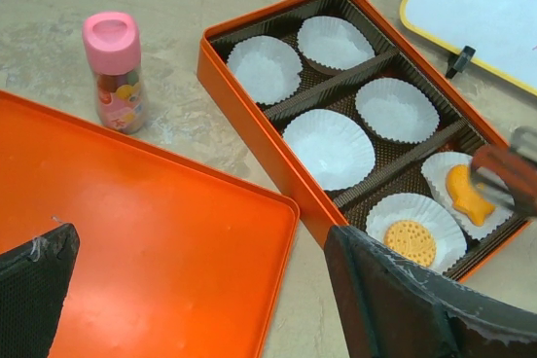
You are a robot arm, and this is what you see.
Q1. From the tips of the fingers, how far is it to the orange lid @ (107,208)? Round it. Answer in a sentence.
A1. It's 25 cm.

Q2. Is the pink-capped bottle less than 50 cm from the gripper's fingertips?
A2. Yep

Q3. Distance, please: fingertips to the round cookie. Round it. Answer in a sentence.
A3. It measures 30 cm.

